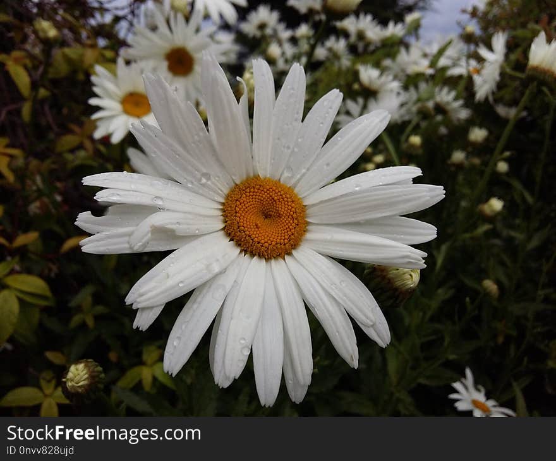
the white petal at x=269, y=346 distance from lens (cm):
20.3
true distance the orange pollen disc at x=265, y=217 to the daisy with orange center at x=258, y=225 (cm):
0.4
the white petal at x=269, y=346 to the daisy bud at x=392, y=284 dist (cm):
4.8
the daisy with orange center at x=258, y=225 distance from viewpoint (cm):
22.5
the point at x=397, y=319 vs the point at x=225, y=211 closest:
point at x=225, y=211
